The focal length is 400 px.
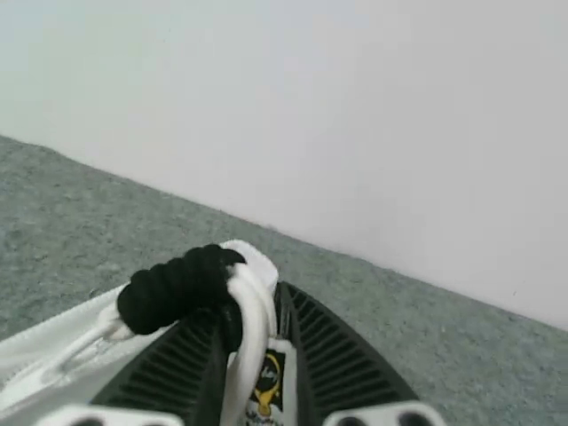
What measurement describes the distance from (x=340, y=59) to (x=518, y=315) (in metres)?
0.40

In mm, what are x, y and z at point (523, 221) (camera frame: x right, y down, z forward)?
(270, 9, 469)

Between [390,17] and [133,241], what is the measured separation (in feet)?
1.15

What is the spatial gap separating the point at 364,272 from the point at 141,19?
1.250ft

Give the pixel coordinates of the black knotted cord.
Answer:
(177, 284)

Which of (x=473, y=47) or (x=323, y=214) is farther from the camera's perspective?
(x=323, y=214)

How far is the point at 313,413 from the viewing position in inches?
3.33

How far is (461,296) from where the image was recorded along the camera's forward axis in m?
0.53

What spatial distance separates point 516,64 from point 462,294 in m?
0.29

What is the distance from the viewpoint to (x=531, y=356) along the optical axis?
18.96 inches

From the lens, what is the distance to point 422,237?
503 mm

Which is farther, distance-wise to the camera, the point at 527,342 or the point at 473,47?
the point at 527,342

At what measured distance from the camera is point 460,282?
0.53 meters

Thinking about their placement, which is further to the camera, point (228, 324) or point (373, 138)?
point (373, 138)

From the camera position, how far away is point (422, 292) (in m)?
0.52

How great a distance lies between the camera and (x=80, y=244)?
42.5 centimetres

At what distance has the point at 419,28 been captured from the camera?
36.9 centimetres

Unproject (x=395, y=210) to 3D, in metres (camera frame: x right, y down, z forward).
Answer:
(0.126, -0.003, 0.489)
